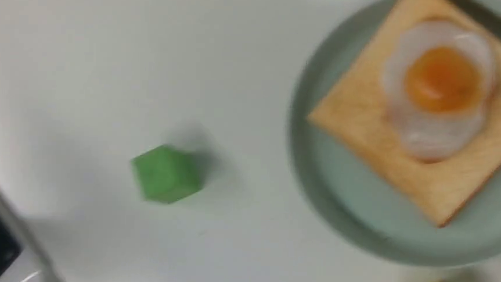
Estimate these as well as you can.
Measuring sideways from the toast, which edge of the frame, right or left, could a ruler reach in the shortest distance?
Right.

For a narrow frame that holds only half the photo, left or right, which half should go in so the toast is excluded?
Left.

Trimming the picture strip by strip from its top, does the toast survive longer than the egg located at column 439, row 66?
Yes.

